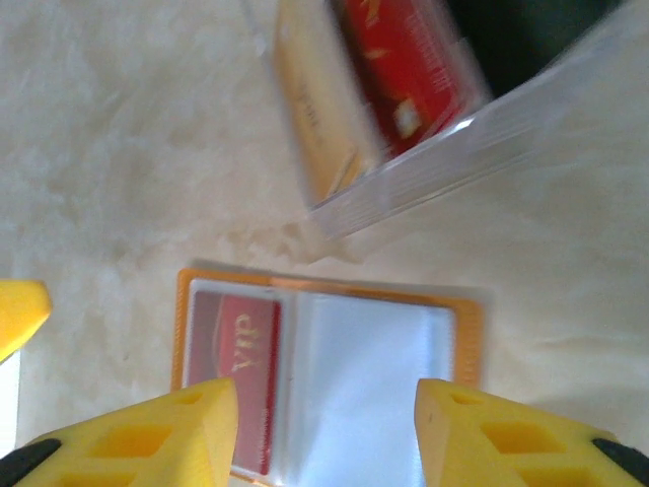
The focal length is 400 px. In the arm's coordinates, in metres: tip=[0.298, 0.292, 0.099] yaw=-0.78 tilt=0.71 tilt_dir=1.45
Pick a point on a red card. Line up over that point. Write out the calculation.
Red card: pixel (235, 329)
Where the gripper would land: (414, 351)
Offset right in the picture ≈ -0.093 m
Offset up in the picture ≈ 0.005 m
Picture right, in the arm's axes = (cos(yaw), sin(yaw)) = (cos(-0.78), sin(-0.78)) = (0.711, -0.703)
Picture up, in the arm's axes = (-sin(yaw), cos(yaw)) = (0.703, 0.711)
Move = offset right × picture right + offset up × picture up = -0.093 × (0.711, -0.703) + 0.005 × (0.703, 0.711) = (-0.063, 0.069) m
New position = tip + move = (0.298, 0.292) + (-0.063, 0.069) = (0.235, 0.361) m
Length of the move = √((-0.063)² + 0.069²) = 0.093 m
Lined up to begin with (within 0.02 m)? 0.093 ≥ 0.02, so no
